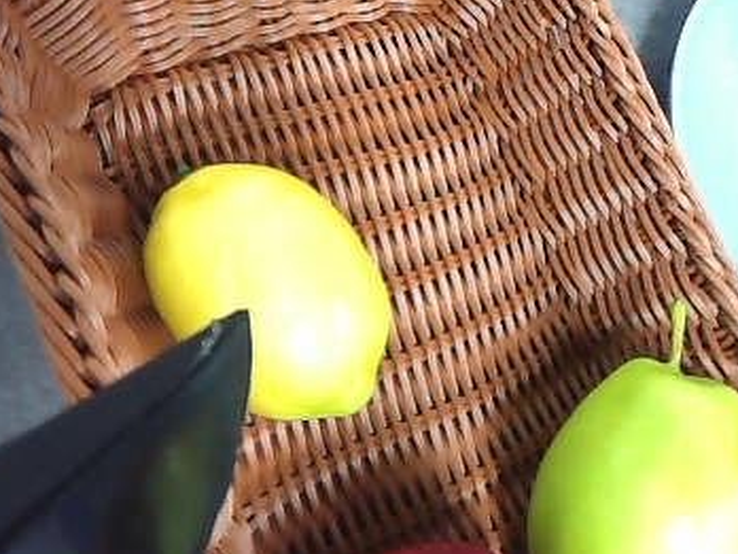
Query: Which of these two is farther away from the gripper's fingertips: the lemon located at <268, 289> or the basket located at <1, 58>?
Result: The basket.
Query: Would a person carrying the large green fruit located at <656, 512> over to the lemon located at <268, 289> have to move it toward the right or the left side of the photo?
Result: Left.
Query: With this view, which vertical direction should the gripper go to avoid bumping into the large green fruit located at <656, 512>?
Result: Up.
